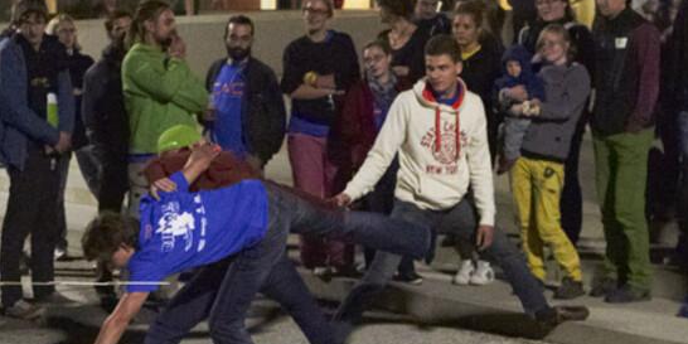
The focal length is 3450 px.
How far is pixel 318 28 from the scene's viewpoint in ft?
72.6

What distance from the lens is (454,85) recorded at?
1792cm

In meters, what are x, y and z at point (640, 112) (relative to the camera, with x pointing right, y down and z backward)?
(1.66, -0.33, -19.31)

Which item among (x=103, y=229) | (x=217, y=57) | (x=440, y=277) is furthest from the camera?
(x=217, y=57)

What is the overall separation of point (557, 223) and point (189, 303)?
519cm

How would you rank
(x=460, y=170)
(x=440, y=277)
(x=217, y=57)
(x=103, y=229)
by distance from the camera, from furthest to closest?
(x=217, y=57), (x=440, y=277), (x=460, y=170), (x=103, y=229)

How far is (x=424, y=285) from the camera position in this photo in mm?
20919

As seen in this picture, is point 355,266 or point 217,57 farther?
point 217,57

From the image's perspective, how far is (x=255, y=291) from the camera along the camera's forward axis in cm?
1494

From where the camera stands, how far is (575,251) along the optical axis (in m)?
20.1

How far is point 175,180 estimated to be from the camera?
1432 cm

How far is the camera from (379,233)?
53.3 ft

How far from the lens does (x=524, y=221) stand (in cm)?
2013

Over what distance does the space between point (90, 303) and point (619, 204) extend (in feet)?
12.1

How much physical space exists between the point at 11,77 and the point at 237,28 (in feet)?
5.15

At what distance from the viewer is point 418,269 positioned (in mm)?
22279

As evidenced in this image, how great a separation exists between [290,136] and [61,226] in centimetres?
312

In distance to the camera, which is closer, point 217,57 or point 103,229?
point 103,229

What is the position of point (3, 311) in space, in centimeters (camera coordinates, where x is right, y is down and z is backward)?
(-206, 85, -2082)

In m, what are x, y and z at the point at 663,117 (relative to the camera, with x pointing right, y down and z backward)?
(1.97, -0.33, -21.25)

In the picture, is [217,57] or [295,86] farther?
[217,57]

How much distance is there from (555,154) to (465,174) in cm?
220

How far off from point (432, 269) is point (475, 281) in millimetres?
1240
